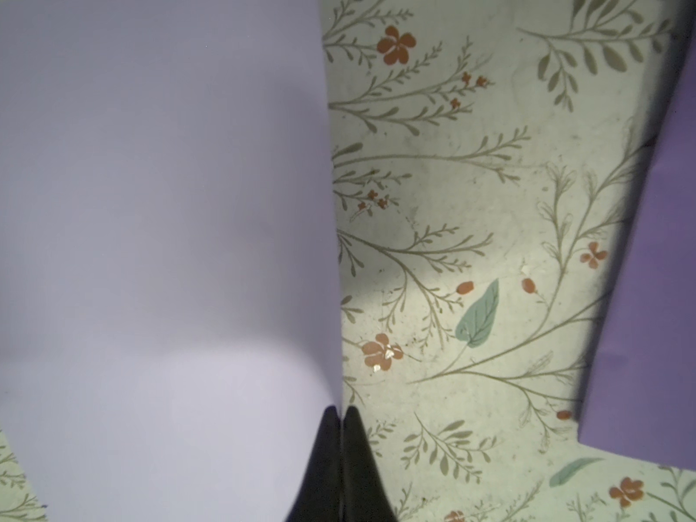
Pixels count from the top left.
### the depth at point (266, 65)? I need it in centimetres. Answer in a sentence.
Point (266, 65) has a depth from the camera of 11.7 cm.

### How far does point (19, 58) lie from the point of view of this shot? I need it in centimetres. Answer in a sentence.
The camera sees point (19, 58) at a depth of 10.8 cm.

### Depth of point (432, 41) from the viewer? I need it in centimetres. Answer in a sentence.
The depth of point (432, 41) is 12.1 cm.

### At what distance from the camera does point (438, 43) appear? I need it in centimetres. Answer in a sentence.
In this image, the depth of point (438, 43) is roughly 12.1 cm.

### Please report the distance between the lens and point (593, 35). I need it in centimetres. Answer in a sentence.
The camera's distance to point (593, 35) comes out to 12.5 cm.

